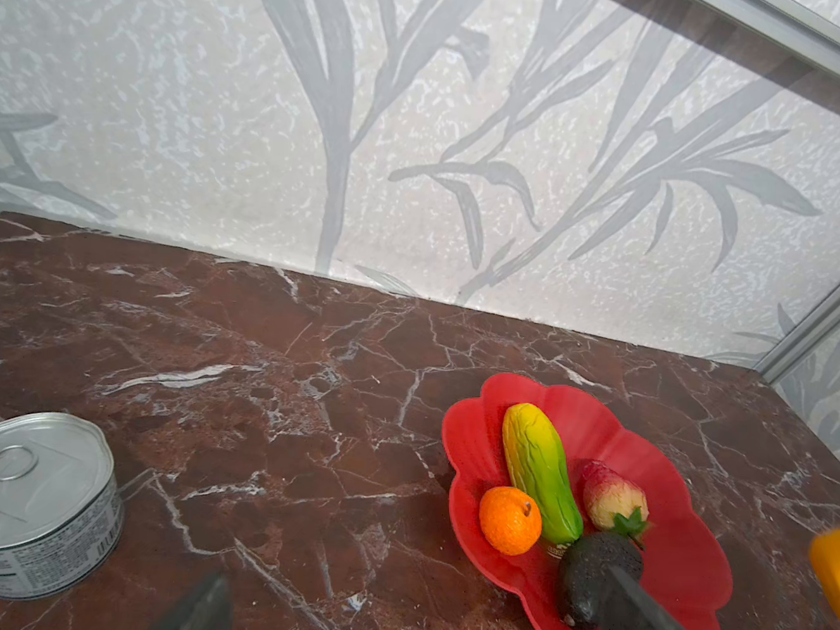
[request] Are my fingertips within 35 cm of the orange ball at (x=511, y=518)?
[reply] Yes.
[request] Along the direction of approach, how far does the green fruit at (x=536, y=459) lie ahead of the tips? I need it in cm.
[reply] 22.7 cm.
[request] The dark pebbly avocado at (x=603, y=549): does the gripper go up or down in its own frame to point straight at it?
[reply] Down.
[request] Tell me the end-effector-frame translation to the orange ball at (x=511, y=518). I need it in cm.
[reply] 7.7 cm to the right / 16.6 cm down / 17.6 cm forward.
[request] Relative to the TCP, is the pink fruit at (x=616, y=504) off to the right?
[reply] Yes.
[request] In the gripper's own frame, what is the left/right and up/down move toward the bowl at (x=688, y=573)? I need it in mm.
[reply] 232 mm to the right / 227 mm down.
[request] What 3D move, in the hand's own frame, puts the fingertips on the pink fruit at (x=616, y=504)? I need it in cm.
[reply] 18.0 cm to the right / 19.1 cm down / 21.3 cm forward.
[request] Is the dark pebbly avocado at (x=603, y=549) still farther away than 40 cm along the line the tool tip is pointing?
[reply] No.
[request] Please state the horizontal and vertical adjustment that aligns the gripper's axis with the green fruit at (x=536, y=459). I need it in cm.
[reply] 10.9 cm to the right / 15.6 cm down.
